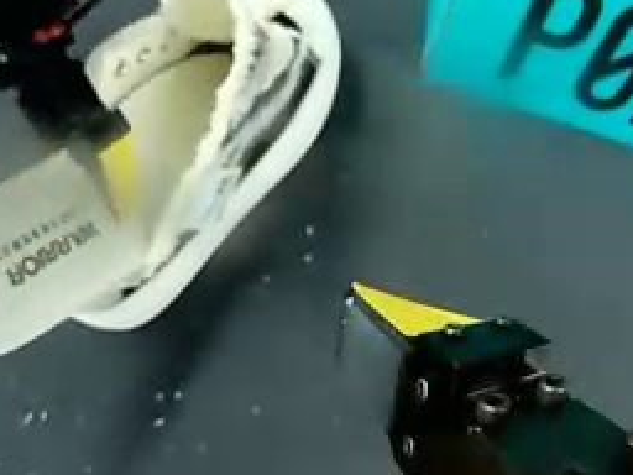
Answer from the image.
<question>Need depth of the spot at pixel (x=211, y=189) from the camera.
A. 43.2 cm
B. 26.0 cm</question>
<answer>B</answer>
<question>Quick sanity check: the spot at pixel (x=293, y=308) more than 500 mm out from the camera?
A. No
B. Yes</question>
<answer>A</answer>
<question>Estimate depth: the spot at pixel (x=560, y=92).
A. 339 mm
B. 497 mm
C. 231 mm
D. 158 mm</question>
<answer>A</answer>
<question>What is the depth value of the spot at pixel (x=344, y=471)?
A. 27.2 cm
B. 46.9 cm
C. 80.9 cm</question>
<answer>A</answer>
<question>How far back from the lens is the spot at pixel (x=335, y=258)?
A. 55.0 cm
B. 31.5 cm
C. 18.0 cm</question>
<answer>B</answer>
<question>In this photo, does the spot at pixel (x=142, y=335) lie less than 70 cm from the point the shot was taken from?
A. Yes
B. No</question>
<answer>A</answer>
